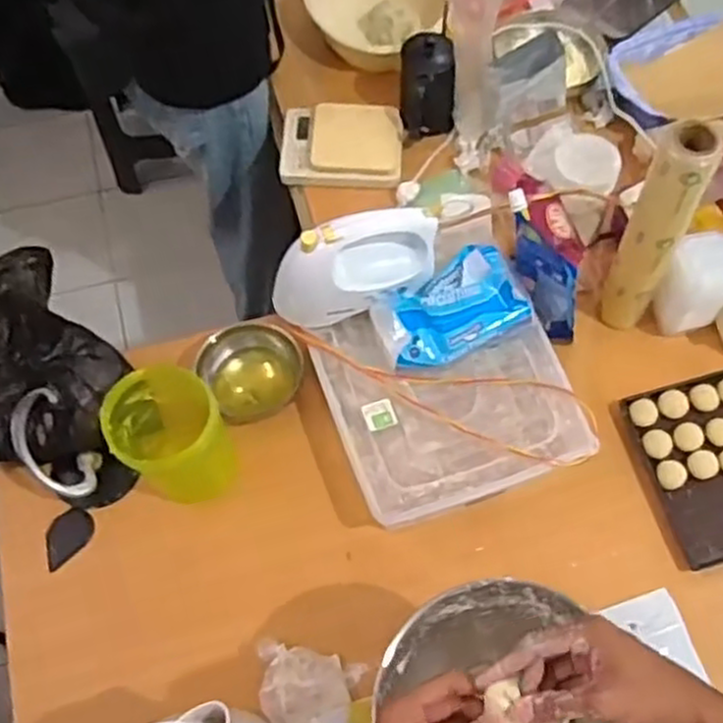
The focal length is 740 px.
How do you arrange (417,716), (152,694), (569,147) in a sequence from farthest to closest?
(569,147)
(152,694)
(417,716)

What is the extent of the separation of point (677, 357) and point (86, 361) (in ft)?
2.436

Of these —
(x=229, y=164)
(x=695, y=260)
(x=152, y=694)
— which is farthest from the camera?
(x=229, y=164)

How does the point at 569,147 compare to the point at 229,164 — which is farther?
the point at 229,164

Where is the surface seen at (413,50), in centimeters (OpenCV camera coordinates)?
(8.6, -42.9, 113.1)

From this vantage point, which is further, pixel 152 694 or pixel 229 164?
pixel 229 164

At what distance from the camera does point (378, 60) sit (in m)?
1.250

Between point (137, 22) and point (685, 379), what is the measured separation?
33.76 inches

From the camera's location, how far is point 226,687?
31.69 inches

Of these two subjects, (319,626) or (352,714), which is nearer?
(352,714)

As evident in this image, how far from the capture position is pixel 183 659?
0.833m

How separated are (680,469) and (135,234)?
1.619 m

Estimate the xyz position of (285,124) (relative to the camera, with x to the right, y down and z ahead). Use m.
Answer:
(-0.101, -0.341, 1.202)

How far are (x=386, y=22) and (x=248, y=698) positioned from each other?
1.056 metres

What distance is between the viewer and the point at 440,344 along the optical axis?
874 mm

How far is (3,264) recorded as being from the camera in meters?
0.892

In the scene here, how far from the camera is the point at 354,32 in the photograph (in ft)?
4.277

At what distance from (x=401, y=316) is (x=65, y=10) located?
65.4 centimetres

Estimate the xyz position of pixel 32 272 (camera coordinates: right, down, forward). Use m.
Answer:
(-0.367, -0.089, 0.928)

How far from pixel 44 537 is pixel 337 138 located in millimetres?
680

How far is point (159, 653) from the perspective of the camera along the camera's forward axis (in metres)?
0.839

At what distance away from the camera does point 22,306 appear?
0.906 meters

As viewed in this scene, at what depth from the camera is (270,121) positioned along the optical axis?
4.090 ft
